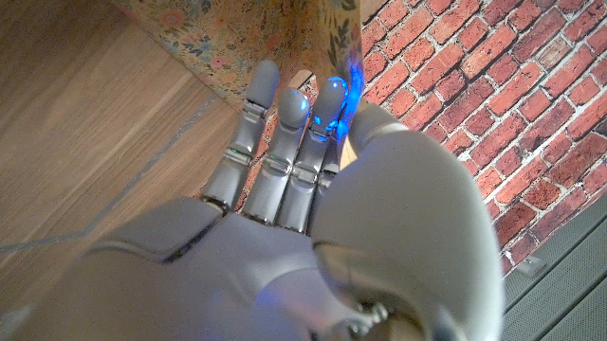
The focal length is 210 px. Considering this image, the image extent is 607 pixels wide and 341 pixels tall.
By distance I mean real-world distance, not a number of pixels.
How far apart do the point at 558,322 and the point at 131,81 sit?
183.6 cm

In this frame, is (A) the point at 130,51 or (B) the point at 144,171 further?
(B) the point at 144,171

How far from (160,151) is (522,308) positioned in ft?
6.020

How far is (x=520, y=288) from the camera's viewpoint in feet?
4.197

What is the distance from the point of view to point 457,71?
64.0cm

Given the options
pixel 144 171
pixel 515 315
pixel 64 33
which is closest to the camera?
pixel 64 33

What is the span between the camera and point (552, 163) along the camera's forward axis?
636 mm

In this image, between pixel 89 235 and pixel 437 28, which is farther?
pixel 437 28

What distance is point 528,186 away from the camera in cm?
64.1

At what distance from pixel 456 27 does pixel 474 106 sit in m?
0.229

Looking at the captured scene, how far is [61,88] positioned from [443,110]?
2.610 ft

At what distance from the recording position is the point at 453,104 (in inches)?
25.14

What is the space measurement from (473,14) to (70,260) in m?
1.200

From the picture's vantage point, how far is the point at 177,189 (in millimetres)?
568

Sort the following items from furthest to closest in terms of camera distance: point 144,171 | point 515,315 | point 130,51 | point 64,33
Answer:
point 515,315 → point 144,171 → point 130,51 → point 64,33

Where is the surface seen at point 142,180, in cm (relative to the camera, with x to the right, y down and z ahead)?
(-33.4, 0.5, 42.8)

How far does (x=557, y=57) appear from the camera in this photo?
63.4 centimetres

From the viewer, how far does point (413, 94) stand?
25.27 inches

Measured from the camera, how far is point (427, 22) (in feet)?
2.117

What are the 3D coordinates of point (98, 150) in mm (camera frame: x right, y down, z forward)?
(-300, -37, 302)

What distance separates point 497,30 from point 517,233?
56.5cm

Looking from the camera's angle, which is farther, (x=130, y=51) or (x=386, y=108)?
(x=386, y=108)

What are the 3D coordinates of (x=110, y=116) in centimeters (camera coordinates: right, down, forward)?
(-26.0, -7.6, 27.9)
